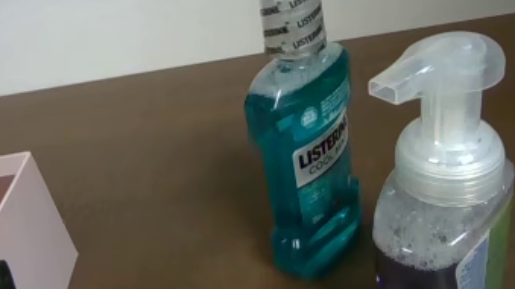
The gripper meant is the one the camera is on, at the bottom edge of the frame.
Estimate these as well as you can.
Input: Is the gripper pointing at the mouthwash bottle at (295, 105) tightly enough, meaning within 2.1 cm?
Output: No.
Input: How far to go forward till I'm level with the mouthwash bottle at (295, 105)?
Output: 157 mm.
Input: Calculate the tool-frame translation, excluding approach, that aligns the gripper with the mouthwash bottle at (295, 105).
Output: Right 21 mm and down 33 mm.
